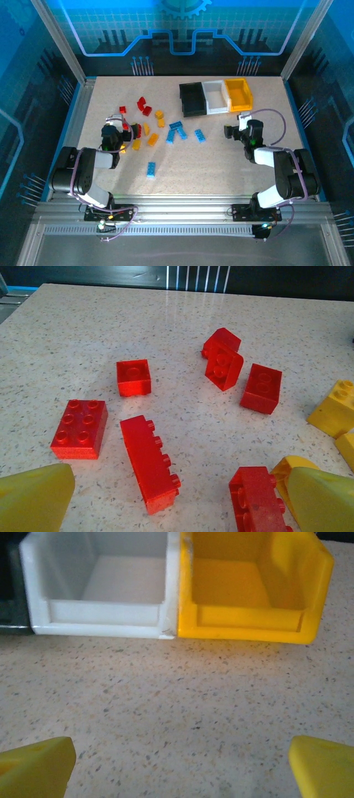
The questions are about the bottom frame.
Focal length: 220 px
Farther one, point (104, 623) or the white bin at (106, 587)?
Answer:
white bin at (106, 587)
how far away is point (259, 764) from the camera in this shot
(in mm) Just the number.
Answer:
155
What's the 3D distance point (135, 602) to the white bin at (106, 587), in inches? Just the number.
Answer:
1.8
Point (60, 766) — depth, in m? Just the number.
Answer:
0.084
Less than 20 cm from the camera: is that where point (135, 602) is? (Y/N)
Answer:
N
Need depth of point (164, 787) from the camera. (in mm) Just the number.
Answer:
145
